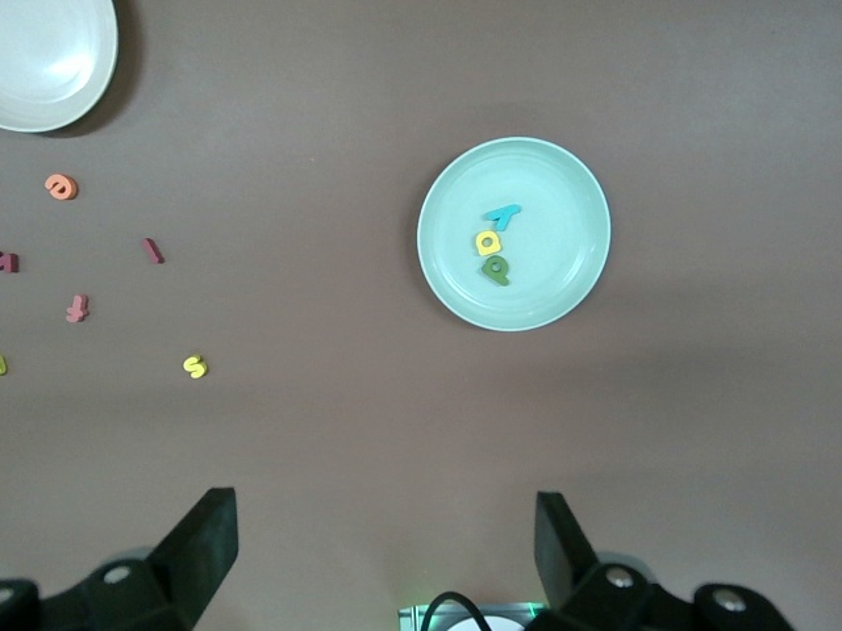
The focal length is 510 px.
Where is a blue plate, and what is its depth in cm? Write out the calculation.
Location: (557, 239)
Opposite edges: (417, 234), (609, 234)
Size in the image = 609 - 417 = 192 px
True size ≈ 19.8 cm
Depth = focal length * true size / size in the image = 510 * 19.8 / 192 = 52.6 cm
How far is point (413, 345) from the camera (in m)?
0.580
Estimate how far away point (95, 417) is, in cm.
60.5
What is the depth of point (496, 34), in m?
0.496
